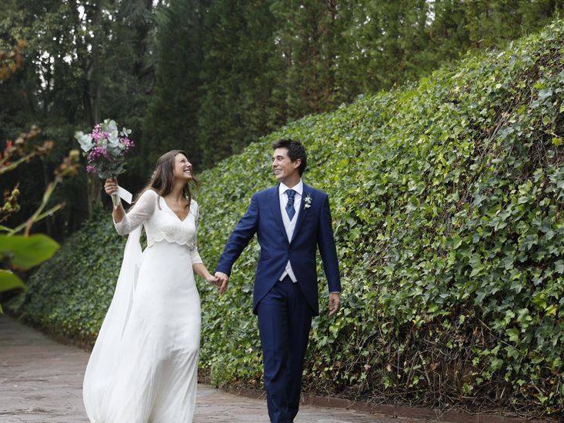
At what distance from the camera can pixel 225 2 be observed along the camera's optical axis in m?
18.1

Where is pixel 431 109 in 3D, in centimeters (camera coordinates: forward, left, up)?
(809, -147, 100)

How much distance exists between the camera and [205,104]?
60.4ft

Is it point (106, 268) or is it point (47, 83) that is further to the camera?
point (47, 83)

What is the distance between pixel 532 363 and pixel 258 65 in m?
12.1

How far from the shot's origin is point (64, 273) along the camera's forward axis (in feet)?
69.1

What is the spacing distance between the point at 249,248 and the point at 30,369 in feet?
14.0

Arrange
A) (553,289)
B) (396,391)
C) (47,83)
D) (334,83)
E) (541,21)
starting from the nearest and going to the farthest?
(553,289)
(396,391)
(541,21)
(334,83)
(47,83)

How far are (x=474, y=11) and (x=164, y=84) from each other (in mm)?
12224

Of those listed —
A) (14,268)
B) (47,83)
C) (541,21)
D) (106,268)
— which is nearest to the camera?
(14,268)

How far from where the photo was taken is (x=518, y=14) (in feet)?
30.6

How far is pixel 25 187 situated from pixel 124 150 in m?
25.2

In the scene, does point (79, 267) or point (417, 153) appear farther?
point (79, 267)

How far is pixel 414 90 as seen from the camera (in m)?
9.63

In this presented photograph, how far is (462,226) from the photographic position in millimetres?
6471

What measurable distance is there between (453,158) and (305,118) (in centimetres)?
557

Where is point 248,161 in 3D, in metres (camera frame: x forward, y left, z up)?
(12.73, 0.52, 0.78)

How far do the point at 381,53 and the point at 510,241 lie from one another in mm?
6404

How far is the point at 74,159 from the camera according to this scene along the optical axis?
2089 mm

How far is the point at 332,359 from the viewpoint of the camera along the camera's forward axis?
7.55 metres

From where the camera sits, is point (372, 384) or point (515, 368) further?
point (372, 384)

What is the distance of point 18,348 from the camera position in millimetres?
16429

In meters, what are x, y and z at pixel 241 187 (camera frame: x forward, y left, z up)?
(11.91, 0.59, 0.35)
